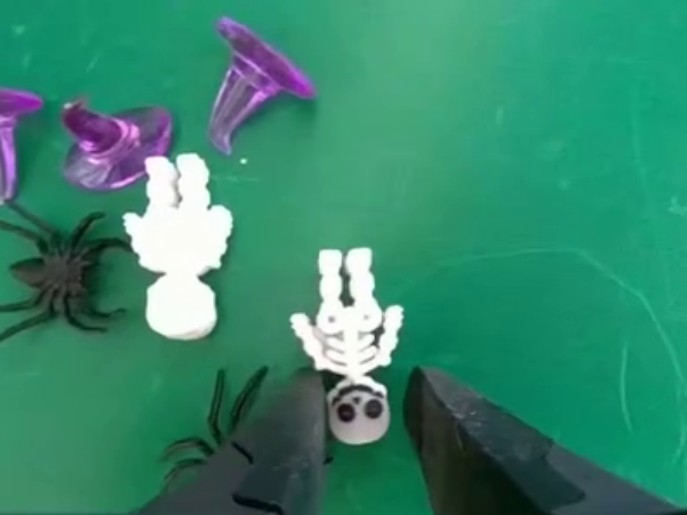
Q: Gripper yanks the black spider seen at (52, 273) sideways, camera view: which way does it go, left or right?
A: Right
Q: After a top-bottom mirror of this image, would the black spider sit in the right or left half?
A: Left
